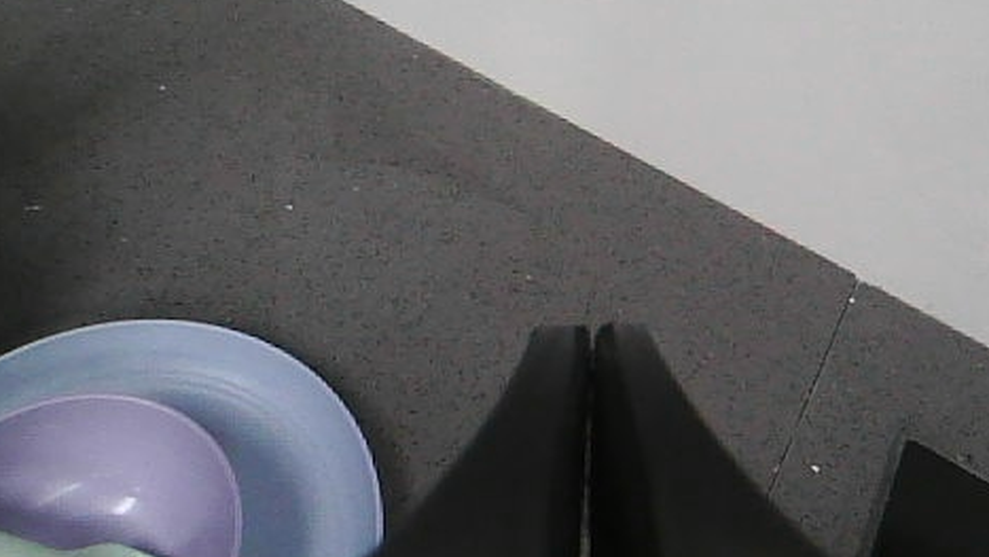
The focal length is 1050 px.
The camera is 511 mm above the work surface.
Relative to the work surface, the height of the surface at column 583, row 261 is 0 mm.
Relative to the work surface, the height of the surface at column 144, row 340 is 30 mm.
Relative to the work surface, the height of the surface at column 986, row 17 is 216 mm.
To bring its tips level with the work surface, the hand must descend 409 mm.
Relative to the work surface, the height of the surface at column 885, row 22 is 188 mm.
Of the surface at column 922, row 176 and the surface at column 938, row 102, the surface at column 922, row 176 is lower.
